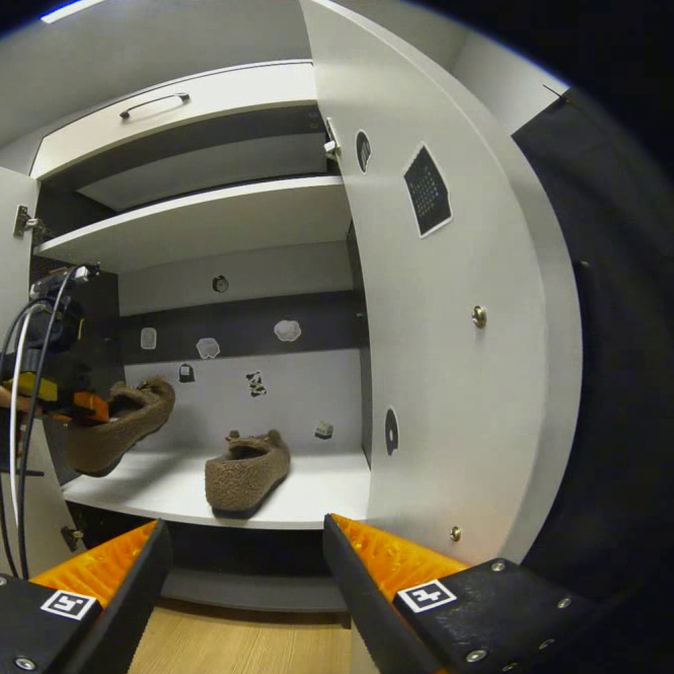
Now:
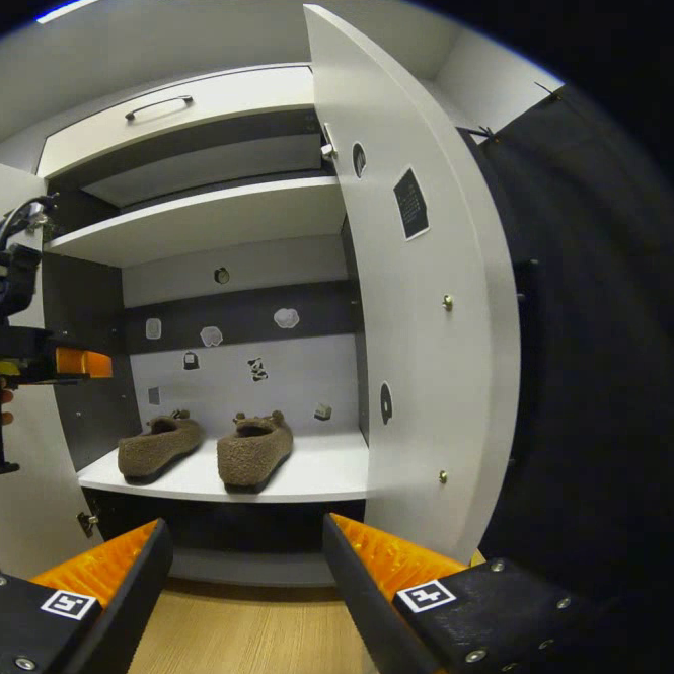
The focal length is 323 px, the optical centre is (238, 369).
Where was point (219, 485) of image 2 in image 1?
[207, 509]
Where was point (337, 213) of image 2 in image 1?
[341, 217]
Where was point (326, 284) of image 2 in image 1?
[330, 294]
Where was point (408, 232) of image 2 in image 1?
[424, 226]
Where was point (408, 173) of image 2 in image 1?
[422, 153]
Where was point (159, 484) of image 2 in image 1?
[146, 504]
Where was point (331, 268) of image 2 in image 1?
[335, 277]
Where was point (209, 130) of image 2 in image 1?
[206, 128]
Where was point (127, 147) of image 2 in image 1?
[121, 146]
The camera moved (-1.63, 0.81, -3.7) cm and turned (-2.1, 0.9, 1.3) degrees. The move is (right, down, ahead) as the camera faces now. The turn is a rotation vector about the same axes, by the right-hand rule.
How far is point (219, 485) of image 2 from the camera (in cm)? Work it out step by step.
Match in image 1: (207, 509)
Lens distortion: too large to triangulate
Estimated depth ≈ 46.6 cm
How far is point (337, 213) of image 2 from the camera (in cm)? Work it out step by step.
Match in image 1: (341, 217)
Lens distortion: too large to triangulate
Estimated depth ≈ 48.0 cm
